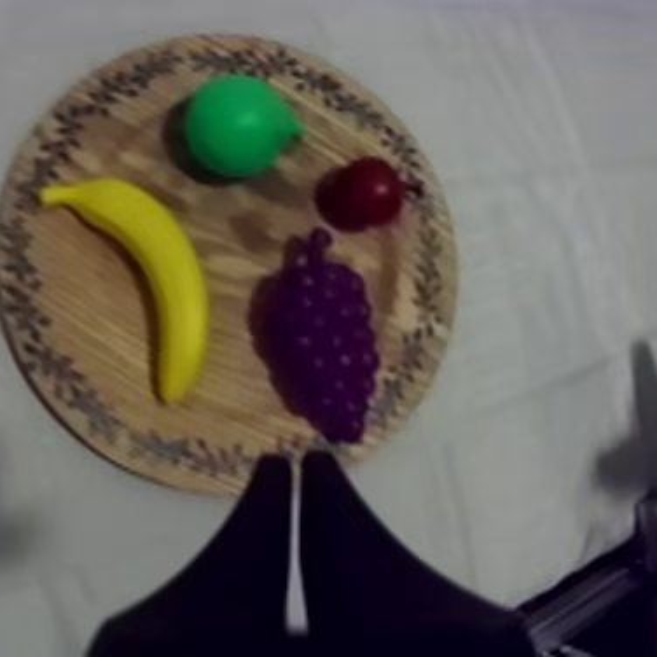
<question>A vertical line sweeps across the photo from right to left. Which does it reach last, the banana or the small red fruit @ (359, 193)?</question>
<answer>The banana</answer>
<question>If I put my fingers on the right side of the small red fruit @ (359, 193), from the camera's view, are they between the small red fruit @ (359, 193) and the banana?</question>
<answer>No</answer>
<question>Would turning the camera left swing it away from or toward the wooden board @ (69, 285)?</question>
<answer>Toward</answer>
